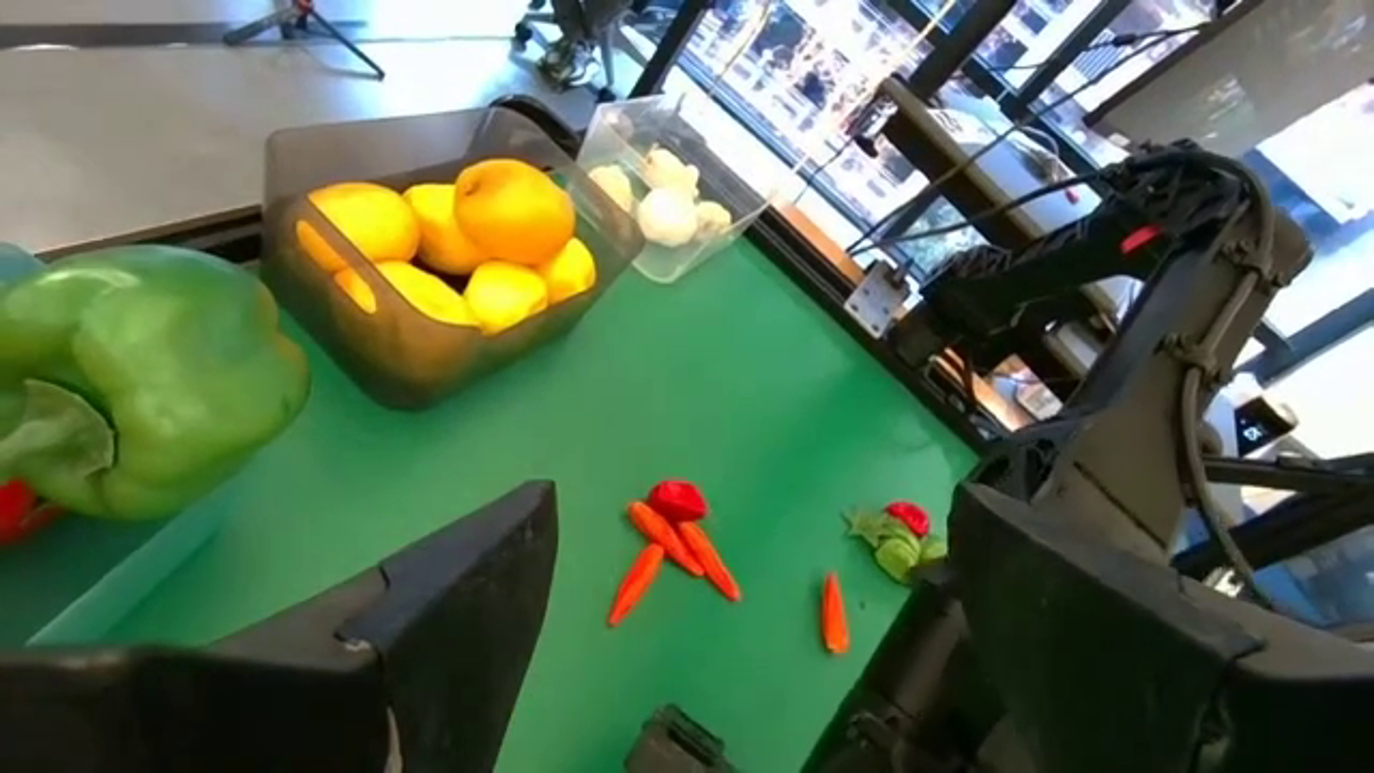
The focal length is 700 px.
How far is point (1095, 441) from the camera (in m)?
0.270
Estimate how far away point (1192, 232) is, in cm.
34.7
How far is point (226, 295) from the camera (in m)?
0.207
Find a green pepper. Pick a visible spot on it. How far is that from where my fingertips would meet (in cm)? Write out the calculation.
Where the fingertips would meet: at (757, 515), depth ≈ 11.0 cm
Green pepper: at (155, 376), depth ≈ 18.4 cm
Ahead = object depth - fingertip depth = 18.4 - 11.0 = 7.4 cm
Right of the fingertips ≈ -15.4 cm
Down from the fingertips ≈ -2.4 cm
Total distance = √(ahead² + right² + down²) = √(7.4² + (-15.4)² + (-2.4)²) = 17.3 cm
